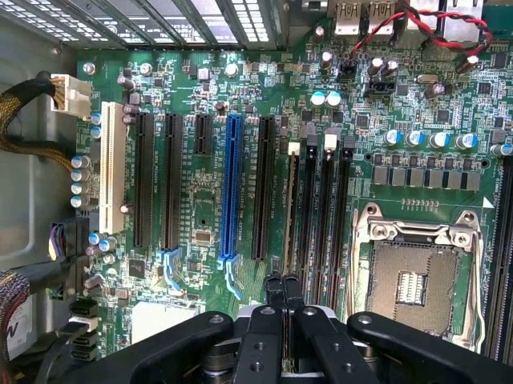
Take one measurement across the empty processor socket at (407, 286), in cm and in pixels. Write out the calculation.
True size ≈ 4.8 cm
Endpoints: (371, 282), (452, 292)
Apparent size = sqrt((452 - 371)^2 + (292 - 282)^2) = 82 px
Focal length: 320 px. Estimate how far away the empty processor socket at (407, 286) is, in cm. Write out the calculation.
Depth = focal length * true size / apparent size = 320 * 4.8 / 82 = 18.7 cm
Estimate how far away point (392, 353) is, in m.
0.093
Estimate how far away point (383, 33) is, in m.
0.173
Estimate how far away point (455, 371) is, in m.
0.077
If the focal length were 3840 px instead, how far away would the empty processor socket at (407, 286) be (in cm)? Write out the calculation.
Depth = focal length * true size / apparent size = 3840 * 4.8 / 82 = 224.8 cm
